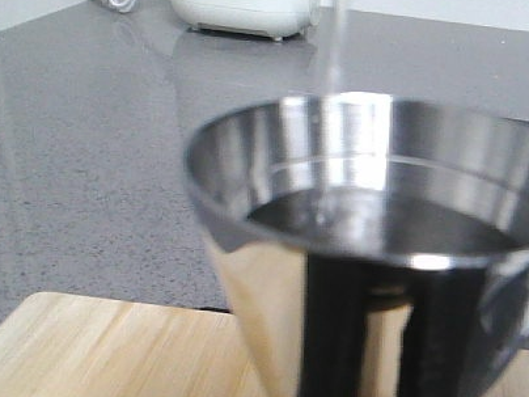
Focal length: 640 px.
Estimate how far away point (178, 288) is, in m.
0.379
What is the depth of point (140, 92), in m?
0.679
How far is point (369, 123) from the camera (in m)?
0.120
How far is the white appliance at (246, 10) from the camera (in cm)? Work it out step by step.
Actual span ≈ 20.8 cm
Edge pixels: (174, 10), (317, 10)
Span in pixels = 317 - 174 = 143 px
Depth = focal length · actual span / span in pixels = 640 · 20.8 / 143 = 93.1 cm
